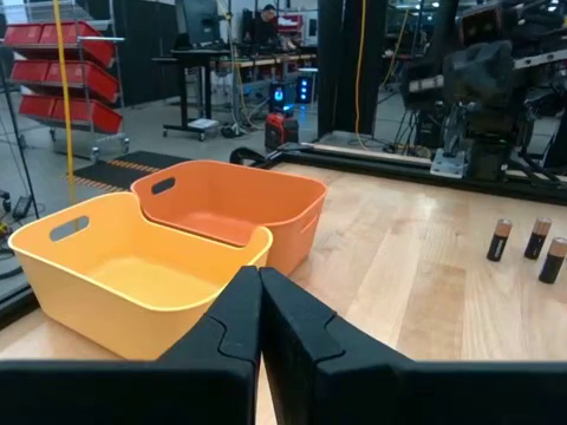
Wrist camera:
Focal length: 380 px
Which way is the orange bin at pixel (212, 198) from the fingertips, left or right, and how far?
left 37 mm

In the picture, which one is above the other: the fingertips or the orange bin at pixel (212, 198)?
the orange bin at pixel (212, 198)

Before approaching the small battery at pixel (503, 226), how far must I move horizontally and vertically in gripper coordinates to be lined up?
right 292 mm / down 97 mm

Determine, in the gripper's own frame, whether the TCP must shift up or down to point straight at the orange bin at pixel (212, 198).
down

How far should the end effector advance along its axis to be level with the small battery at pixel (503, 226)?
296 mm

